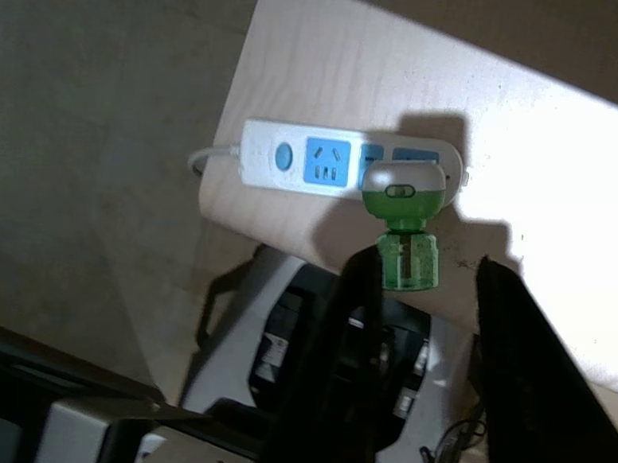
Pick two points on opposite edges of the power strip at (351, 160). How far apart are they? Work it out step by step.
Physical size ≈ 5.2 cm
Edges: (347, 198), (355, 131)
Apparent size = √((355 - 347)² + (198 - 131)²) = 67 px
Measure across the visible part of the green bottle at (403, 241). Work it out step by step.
Physical size ≈ 8.0 cm
Edges: (403, 161), (403, 290)
Apparent size = 290 - 161 = 129 px
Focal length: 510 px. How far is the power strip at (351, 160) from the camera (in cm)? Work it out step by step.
Distance = focal length × physical size / apparent size = 510 × 5.2 / 67 = 39.6 cm
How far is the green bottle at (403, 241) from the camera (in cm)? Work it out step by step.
Distance = focal length × physical size / apparent size = 510 × 8.0 / 129 = 31.6 cm
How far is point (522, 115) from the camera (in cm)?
40.1
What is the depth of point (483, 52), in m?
0.397
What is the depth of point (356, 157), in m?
0.393
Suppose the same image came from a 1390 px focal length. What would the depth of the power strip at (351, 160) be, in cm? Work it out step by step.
Distance = focal length × physical size / apparent size = 1390 × 5.2 / 67 = 107.9 cm
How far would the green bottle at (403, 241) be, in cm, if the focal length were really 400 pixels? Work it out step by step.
Distance = focal length × physical size / apparent size = 400 × 8.0 / 129 = 24.8 cm
